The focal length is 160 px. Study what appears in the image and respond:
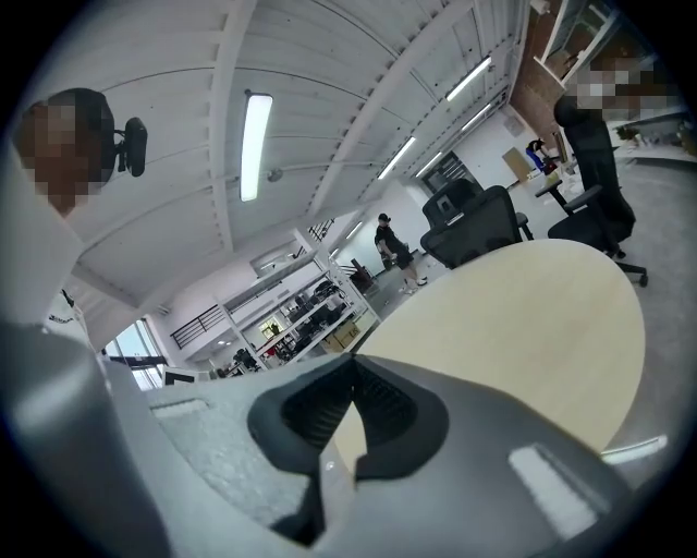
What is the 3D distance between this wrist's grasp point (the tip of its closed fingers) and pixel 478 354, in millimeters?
348

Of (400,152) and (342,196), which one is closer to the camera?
(400,152)

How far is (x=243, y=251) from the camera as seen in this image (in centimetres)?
237.8

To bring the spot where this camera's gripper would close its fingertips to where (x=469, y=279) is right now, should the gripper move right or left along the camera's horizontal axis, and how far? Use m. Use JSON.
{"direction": "right", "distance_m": 0.462}

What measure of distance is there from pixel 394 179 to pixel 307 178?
9.016 feet

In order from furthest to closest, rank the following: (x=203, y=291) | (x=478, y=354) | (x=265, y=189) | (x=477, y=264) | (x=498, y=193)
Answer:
(x=203, y=291) → (x=265, y=189) → (x=477, y=264) → (x=498, y=193) → (x=478, y=354)

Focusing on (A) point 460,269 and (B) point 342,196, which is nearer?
(A) point 460,269

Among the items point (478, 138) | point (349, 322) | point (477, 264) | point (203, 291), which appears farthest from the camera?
point (203, 291)

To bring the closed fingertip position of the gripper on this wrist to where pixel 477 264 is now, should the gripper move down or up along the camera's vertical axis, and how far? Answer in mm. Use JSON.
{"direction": "up", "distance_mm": 94}

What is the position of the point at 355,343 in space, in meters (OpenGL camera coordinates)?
(0.005, -1.048, -2.348)

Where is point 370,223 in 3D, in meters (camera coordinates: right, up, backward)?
(0.475, 1.514, -4.889)

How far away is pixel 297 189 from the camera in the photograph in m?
2.367

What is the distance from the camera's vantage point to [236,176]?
4.301ft

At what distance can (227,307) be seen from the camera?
5.755 feet

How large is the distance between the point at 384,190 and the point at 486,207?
172.44 inches

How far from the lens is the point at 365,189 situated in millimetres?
3993

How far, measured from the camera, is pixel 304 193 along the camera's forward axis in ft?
8.472

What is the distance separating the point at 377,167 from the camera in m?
3.315

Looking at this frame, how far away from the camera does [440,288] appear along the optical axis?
713mm

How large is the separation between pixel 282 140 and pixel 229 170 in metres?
0.650

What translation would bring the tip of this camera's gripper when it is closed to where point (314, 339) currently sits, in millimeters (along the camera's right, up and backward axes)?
(-559, -857, -2045)

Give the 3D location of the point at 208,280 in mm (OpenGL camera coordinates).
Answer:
(-5792, -277, -5259)

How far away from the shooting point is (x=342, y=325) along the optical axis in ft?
7.862

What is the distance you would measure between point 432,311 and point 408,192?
4.294m

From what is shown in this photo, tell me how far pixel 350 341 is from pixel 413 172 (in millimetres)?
4806

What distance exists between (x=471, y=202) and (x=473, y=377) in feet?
2.005

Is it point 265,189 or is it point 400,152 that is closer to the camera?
point 265,189
